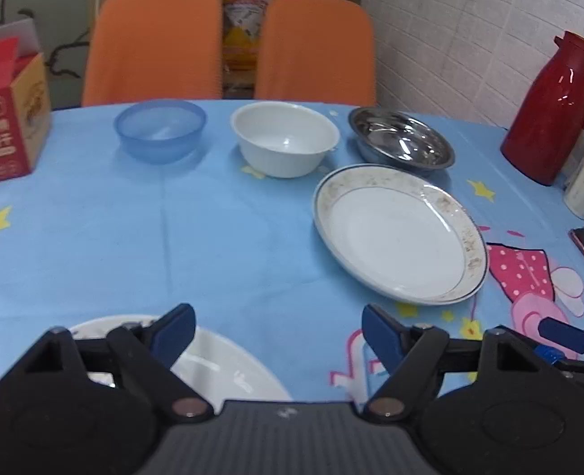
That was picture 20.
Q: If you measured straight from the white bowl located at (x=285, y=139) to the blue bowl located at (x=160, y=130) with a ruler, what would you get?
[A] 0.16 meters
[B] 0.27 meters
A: A
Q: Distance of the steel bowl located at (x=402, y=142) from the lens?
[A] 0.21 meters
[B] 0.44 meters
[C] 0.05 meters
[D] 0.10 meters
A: B
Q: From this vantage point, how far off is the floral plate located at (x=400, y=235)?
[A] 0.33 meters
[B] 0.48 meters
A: A
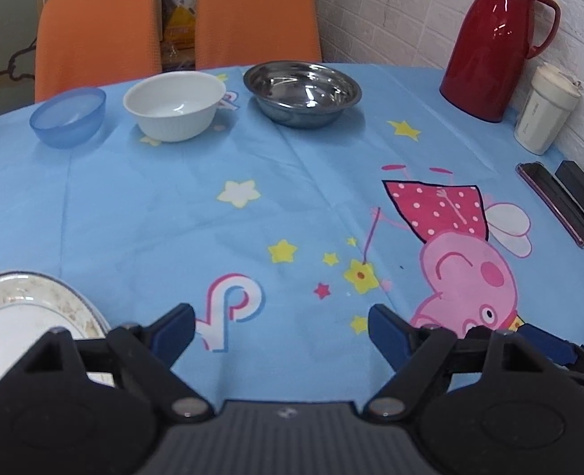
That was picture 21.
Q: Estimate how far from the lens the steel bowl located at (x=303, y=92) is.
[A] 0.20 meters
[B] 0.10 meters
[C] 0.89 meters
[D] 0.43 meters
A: D
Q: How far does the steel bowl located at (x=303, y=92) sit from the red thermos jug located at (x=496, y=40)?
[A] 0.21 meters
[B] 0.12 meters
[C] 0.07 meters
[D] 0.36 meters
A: D
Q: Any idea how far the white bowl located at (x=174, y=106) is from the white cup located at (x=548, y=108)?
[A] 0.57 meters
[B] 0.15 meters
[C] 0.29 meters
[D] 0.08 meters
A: A
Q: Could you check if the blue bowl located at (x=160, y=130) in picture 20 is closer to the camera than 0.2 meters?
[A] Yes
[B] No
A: B
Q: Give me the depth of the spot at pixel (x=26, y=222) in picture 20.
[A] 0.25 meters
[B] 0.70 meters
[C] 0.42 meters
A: A
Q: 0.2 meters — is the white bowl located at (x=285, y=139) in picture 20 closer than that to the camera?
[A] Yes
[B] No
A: B
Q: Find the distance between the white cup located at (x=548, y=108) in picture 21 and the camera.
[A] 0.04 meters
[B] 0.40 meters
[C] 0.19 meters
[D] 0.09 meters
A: B
